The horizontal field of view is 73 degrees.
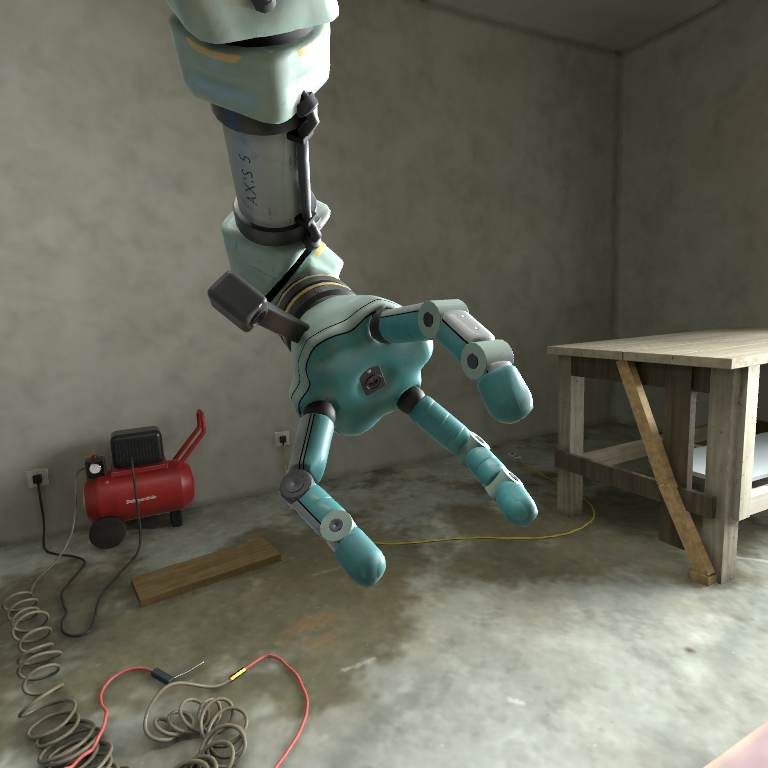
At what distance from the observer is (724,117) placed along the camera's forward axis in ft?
10.642

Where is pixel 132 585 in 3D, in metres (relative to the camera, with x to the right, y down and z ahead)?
(-0.966, 0.774, 1.972)

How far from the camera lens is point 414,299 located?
10.694 ft

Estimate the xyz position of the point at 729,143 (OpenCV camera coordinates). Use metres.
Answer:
(2.176, -1.514, 3.234)

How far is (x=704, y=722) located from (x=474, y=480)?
70.33 inches

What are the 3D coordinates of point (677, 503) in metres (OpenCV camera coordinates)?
(1.073, 0.437, 1.877)

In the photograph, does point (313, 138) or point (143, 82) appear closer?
point (143, 82)

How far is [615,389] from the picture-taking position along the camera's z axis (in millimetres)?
4180

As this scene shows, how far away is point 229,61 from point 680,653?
5.950ft

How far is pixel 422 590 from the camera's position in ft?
6.139

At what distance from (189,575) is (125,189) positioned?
1801mm

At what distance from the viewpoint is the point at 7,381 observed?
2.327 meters

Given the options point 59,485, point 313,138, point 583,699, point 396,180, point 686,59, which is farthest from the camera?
point 686,59

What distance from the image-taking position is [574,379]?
233.9 centimetres

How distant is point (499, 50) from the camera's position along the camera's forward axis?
3.341m

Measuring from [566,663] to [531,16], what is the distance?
3630mm

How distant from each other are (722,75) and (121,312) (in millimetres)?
3829

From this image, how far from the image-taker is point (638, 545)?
7.004ft

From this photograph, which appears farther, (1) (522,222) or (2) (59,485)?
(1) (522,222)

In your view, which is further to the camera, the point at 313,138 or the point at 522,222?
the point at 522,222

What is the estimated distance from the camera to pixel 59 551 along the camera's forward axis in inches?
91.17

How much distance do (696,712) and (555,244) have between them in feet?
10.245

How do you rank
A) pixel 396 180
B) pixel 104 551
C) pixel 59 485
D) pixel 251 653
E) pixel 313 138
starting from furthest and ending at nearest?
pixel 396 180 → pixel 313 138 → pixel 59 485 → pixel 104 551 → pixel 251 653
